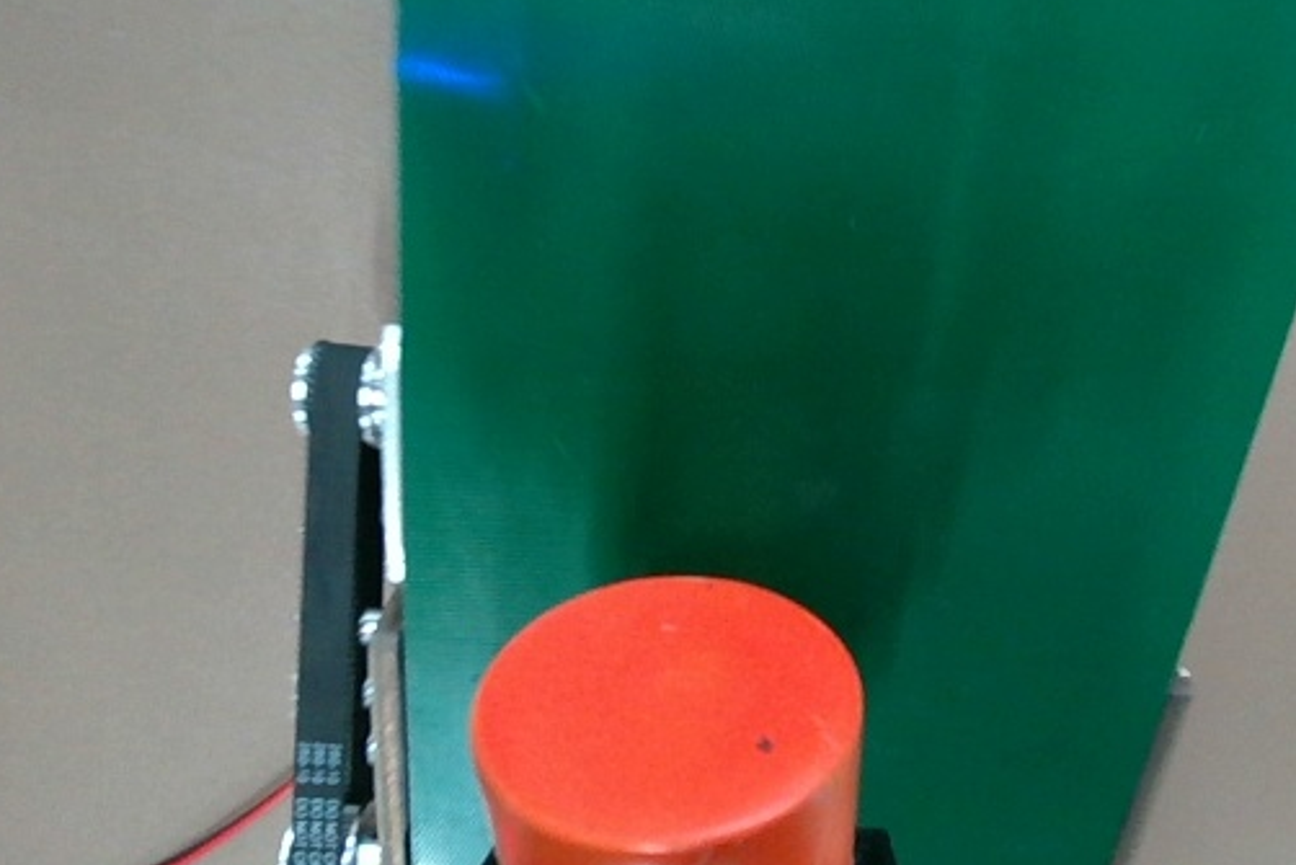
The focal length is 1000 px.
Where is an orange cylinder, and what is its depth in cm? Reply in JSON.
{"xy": [675, 806], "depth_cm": 10.5}
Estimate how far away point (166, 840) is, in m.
0.282
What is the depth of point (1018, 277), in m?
0.163
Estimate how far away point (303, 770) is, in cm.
20.7
